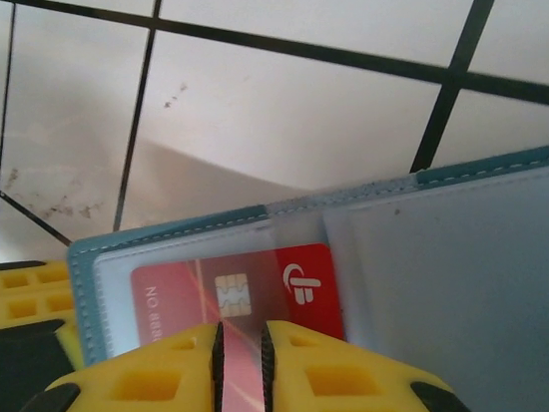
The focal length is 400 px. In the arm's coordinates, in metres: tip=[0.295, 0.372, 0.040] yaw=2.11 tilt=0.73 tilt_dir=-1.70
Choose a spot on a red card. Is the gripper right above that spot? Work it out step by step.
Red card: pixel (235, 288)
Going straight down, the gripper lands at: (259, 333)
Offset right in the image ≈ -0.008 m
Offset up in the image ≈ 0.010 m
Image right, in the arm's axes = (cos(yaw), sin(yaw)) = (cos(2.11), sin(2.11)) = (-0.513, 0.858)
Image up, in the arm's axes = (-sin(yaw), cos(yaw)) = (-0.858, -0.513)
Move = offset right · image right + offset up · image up = -0.008 · (-0.513, 0.858) + 0.010 · (-0.858, -0.513) = (-0.004, -0.012) m
Goal = tip + move = (0.295, 0.372) + (-0.004, -0.012) = (0.291, 0.360) m
Length of the move = √((-0.004)² + (-0.012)²) = 0.013 m
Lined up (within 0.02 m)? 0.013 < 0.02, so yes
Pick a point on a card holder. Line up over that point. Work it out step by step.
Card holder: pixel (434, 243)
Going straight down, the gripper lands at: (259, 333)
Offset right in the image ≈ 0.037 m
Offset up in the image ≈ 0.023 m
Image right, in the arm's axes = (cos(yaw), sin(yaw)) = (cos(2.11), sin(2.11)) = (-0.513, 0.858)
Image up, in the arm's axes = (-sin(yaw), cos(yaw)) = (-0.858, -0.513)
Move = offset right · image right + offset up · image up = 0.037 · (-0.513, 0.858) + 0.023 · (-0.858, -0.513) = (-0.039, 0.020) m
Goal = tip + move = (0.295, 0.372) + (-0.039, 0.020) = (0.256, 0.392) m
Length of the move = √((-0.039)² + 0.020²) = 0.044 m
Lined up before moving (within 0.02 m)? 0.044 ≥ 0.02, so no
